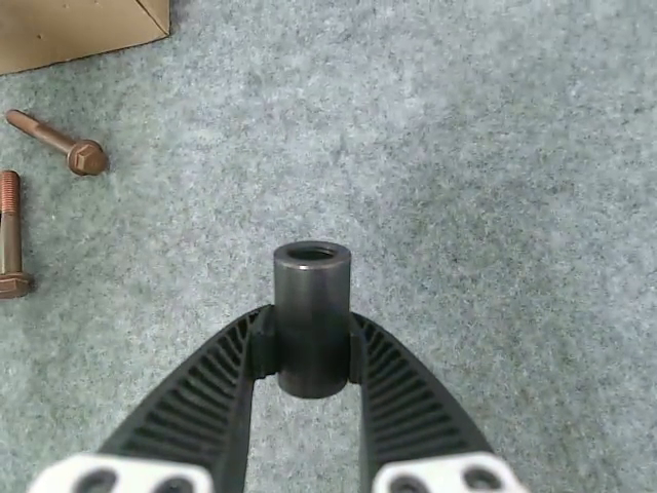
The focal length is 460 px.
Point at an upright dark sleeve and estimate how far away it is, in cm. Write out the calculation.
Pixel: (311, 308)
Endpoints: (312, 240), (312, 397)
Size in the image = 397 − 240 = 157 px
True size ≈ 4.3 cm
Distance = focal length × true size ÷ size in the image = 460 × 4.3 ÷ 157 = 12.6 cm
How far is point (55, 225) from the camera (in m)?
0.262
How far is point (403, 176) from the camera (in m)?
0.235
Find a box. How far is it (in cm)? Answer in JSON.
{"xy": [72, 27], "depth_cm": 25.3}
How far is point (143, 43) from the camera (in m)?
0.278
